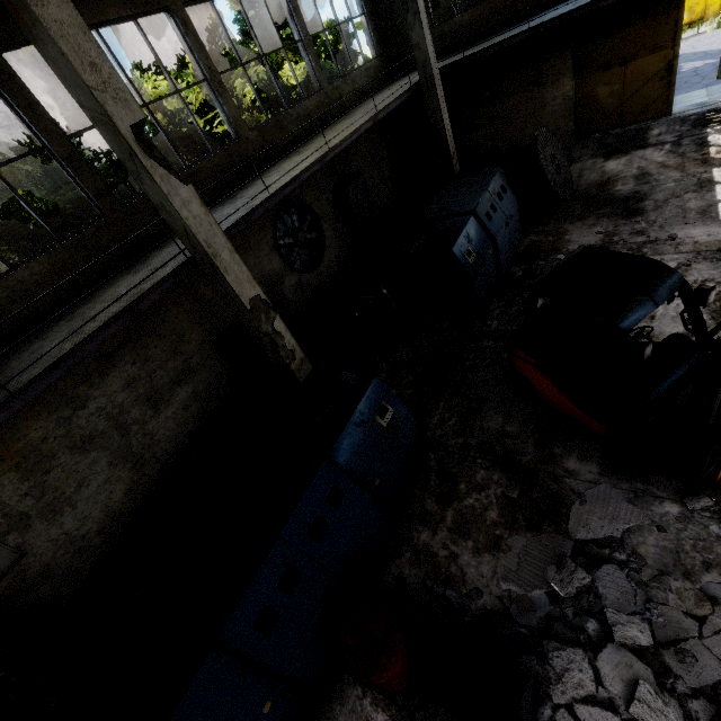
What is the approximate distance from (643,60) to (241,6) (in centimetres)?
1211

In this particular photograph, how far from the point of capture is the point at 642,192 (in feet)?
30.8

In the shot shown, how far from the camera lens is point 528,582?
173 inches

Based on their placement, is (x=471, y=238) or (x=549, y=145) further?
(x=549, y=145)

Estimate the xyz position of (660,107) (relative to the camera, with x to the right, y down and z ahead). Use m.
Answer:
(9.90, -8.34, 11.89)

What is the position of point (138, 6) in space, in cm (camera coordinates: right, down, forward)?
(-446, -711, 723)

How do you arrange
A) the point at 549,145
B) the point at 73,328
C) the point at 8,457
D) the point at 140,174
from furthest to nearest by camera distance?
the point at 549,145, the point at 8,457, the point at 73,328, the point at 140,174

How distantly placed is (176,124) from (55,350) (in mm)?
13883

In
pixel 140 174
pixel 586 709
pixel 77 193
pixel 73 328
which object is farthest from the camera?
pixel 77 193

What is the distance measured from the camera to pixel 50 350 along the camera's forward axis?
15.0 feet

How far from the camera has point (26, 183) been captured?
16156 mm

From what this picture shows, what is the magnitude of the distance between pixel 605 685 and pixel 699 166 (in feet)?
38.7

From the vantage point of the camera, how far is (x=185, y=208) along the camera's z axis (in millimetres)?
5301

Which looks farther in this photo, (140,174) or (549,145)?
(549,145)

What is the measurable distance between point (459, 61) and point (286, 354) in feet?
36.5

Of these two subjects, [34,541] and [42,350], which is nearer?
[42,350]

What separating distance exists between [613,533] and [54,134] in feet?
34.9

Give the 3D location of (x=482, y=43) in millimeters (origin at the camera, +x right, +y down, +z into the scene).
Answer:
(3960, -10274, 11680)

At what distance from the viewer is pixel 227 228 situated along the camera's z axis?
21.0ft

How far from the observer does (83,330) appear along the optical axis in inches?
202

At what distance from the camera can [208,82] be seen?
8570 mm

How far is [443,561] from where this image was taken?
494 cm

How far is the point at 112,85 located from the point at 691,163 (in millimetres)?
12861
